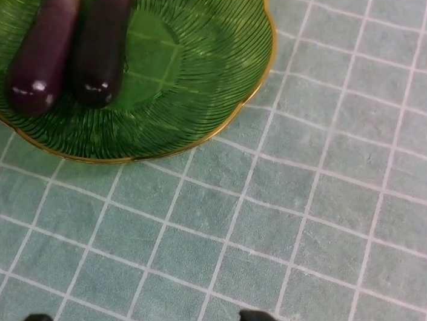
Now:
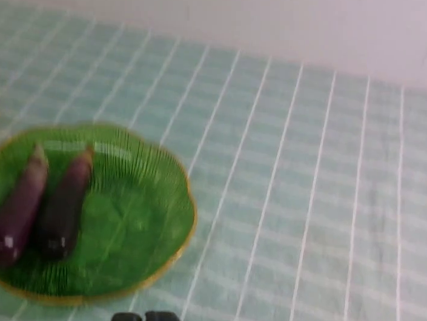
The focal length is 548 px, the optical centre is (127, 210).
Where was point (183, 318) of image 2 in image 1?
[253, 170]
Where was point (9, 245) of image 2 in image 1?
[40, 89]
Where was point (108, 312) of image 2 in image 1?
[163, 166]
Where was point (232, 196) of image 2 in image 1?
[321, 6]
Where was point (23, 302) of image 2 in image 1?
[61, 159]
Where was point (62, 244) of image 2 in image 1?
[103, 88]
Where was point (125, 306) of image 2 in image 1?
[182, 158]
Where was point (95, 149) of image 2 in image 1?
out of view
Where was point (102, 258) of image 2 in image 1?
[154, 96]
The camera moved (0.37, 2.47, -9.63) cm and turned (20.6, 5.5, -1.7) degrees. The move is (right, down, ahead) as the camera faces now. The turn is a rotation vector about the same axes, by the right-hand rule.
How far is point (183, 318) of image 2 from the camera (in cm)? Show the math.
Match in image 1: (253, 170)
Lens distortion: small
Without the rotation = (253, 170) rotated by (-20.6, -5.5, 1.7) degrees = (200, 374)
Disparity in y = 374 - 318 = 56 px
Pixels from centre = 374 - 210 = 164 px
Depth = (focal length × move down - pixels from centre × move ahead) / disparity = (548 × 2.47 - 164 × (-9.63)) / 56 = (1353.56 - (-1579.32)) / 56 = 2932.88 / 56 = 52.4 cm
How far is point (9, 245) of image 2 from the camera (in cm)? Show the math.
Match in image 1: (40, 89)
Lens distortion: small
Without the rotation = (40, 89) rotated by (-20.6, -5.5, 1.7) degrees = (-13, 285)
Disparity in y = 285 - 245 = 40 px
Pixels from centre = 285 - 210 = 75 px
Depth = (focal length × move down - pixels from centre × move ahead) / disparity = (548 × 2.47 - 75 × (-9.63)) / 40 = (1353.56 - (-722.25)) / 40 = 2075.81 / 40 = 51.9 cm
